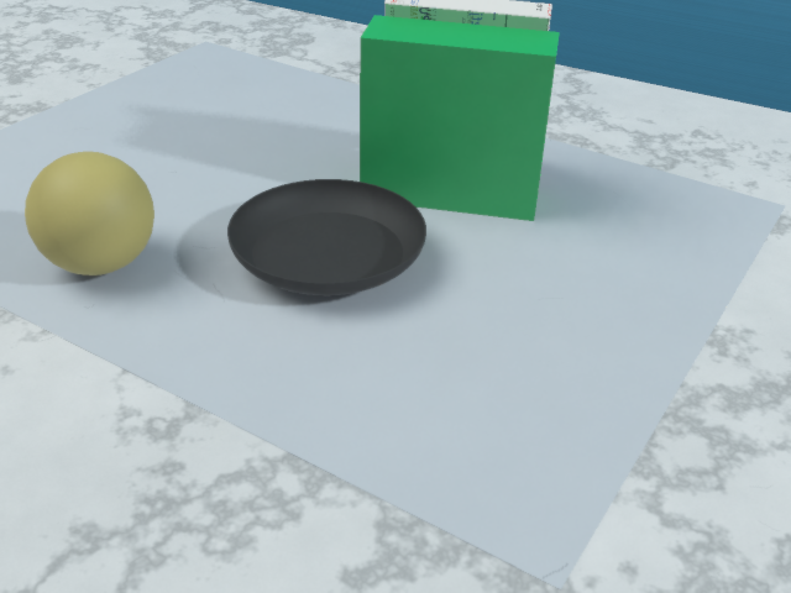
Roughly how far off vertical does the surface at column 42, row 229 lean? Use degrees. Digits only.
12
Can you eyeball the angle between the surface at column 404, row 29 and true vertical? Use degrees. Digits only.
90
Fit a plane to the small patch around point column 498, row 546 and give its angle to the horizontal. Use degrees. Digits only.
0
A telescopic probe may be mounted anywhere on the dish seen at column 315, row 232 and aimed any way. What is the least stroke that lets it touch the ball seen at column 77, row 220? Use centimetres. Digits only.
4.0
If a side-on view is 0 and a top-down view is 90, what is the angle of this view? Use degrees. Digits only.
36
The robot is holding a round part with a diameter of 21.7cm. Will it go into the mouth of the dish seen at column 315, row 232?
No
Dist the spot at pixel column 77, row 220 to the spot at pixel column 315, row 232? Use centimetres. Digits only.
13.7
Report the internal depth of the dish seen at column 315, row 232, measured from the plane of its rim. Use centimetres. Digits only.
1.6
